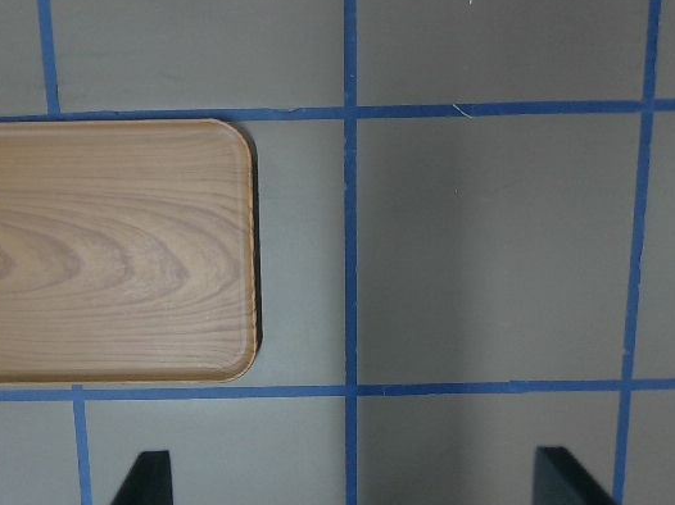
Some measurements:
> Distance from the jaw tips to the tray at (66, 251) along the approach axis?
about 34.8 centimetres
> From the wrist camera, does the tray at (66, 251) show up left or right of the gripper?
left
